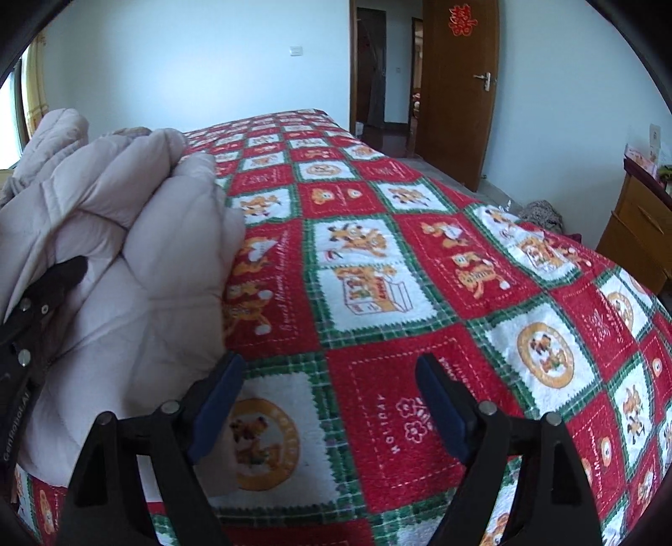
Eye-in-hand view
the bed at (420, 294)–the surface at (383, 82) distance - 403.6 centimetres.
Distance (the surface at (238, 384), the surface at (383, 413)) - 7.7 centimetres.
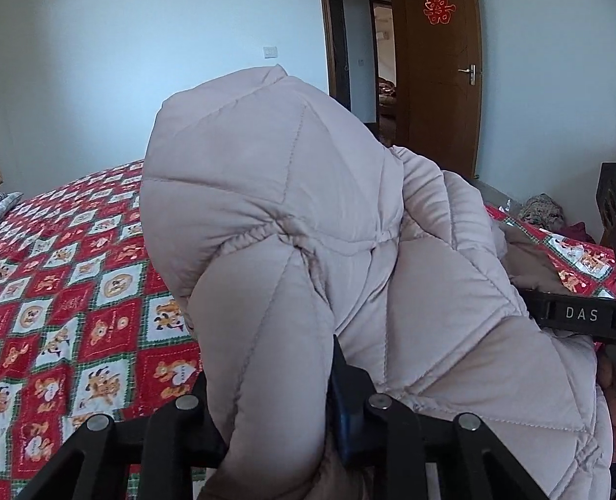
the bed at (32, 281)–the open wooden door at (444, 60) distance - 264.2 centimetres.
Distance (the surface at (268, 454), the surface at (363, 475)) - 3.0 centimetres.
